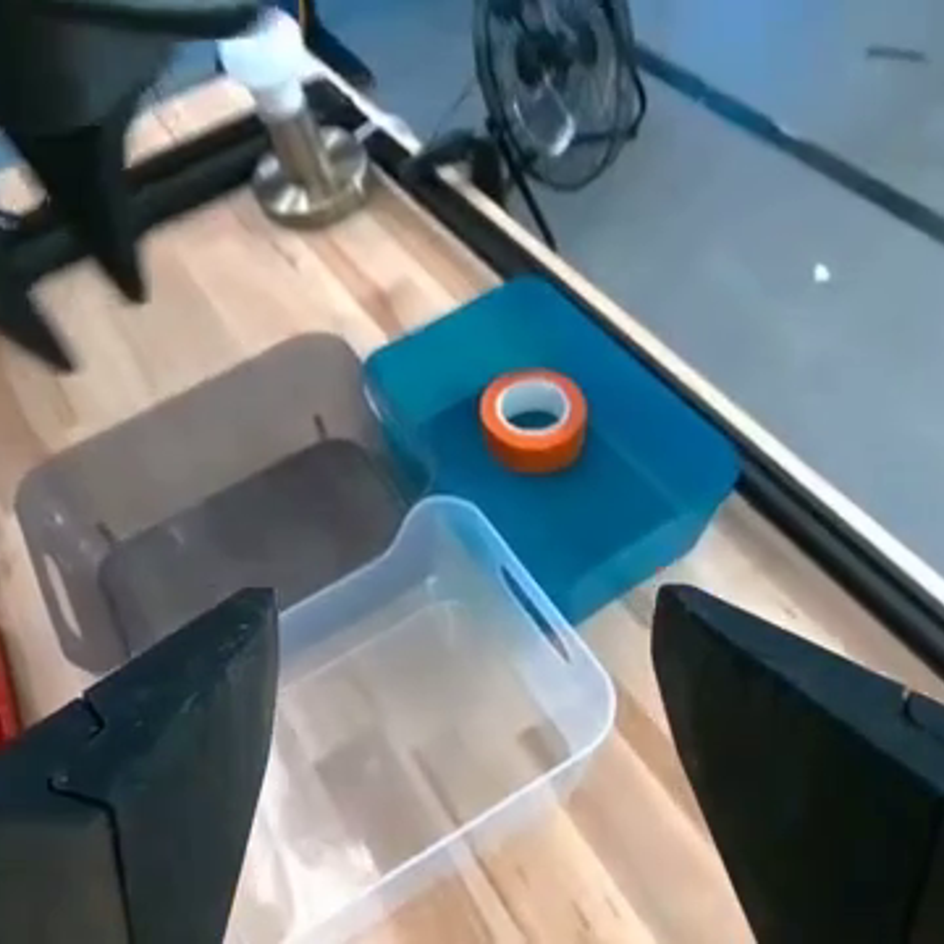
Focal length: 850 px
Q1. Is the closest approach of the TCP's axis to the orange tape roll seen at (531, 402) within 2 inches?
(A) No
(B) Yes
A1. A

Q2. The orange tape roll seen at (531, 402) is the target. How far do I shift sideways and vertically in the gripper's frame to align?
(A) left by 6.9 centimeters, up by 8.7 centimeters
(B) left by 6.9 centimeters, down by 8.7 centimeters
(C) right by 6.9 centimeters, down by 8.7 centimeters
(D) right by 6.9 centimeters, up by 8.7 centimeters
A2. C

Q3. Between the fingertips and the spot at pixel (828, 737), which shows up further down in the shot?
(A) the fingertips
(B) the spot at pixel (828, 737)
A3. B

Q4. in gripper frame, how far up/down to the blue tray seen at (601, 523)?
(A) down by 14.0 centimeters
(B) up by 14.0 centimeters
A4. A

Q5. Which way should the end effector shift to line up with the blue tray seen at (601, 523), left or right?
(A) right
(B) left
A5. A

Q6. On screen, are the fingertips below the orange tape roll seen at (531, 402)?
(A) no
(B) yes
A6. B

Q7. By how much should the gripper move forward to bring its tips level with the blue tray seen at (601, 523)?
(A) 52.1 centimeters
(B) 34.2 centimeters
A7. B

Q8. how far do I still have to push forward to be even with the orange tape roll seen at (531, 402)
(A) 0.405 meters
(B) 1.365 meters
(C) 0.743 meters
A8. A

